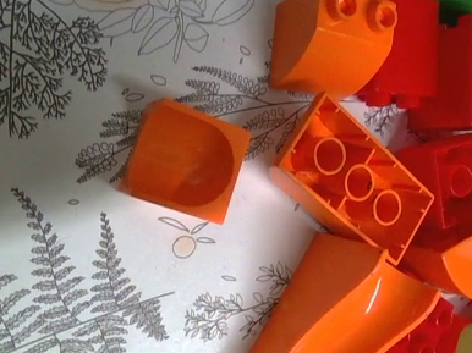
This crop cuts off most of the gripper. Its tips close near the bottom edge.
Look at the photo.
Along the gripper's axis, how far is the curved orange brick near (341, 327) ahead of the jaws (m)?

Roughly 0.055 m ahead of the tips.

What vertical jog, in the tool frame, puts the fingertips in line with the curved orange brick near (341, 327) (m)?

The up/down offset of the curved orange brick near (341, 327) from the tool axis, in the gripper's frame, is 0.047 m down.

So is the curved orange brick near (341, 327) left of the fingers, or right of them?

Right for the curved orange brick near (341, 327).

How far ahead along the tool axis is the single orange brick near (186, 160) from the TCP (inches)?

Approximately 2.9 in.

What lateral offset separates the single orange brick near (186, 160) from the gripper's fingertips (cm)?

For the single orange brick near (186, 160): 1.2 cm to the left.

